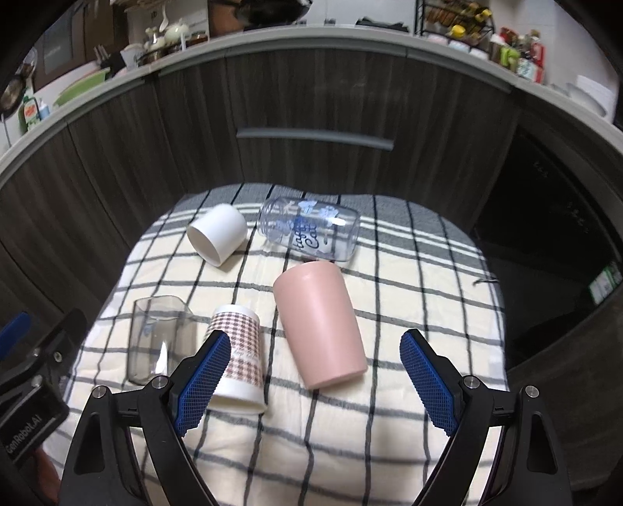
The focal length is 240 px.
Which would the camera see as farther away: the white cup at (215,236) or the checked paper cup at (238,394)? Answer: I think the white cup.
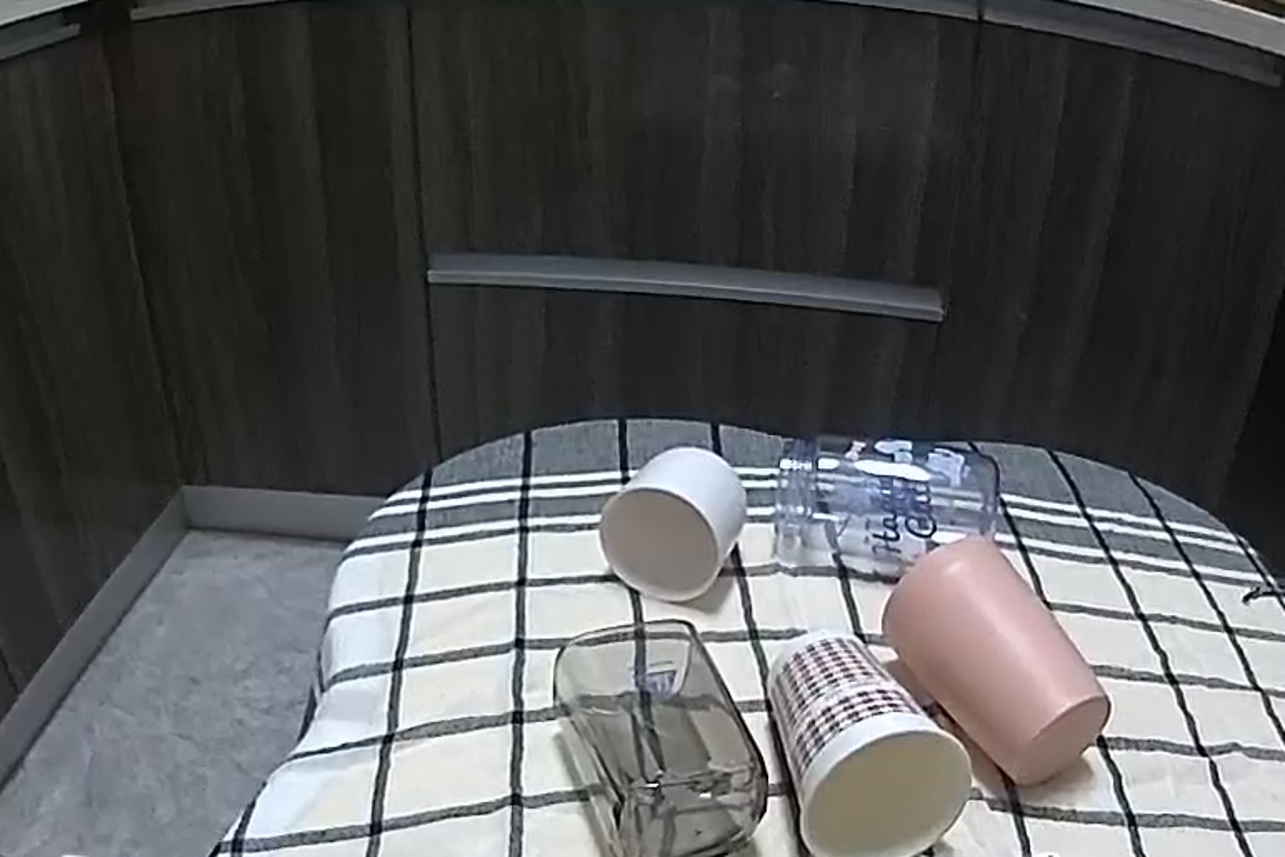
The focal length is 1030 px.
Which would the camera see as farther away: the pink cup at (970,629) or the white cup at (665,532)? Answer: I think the white cup.
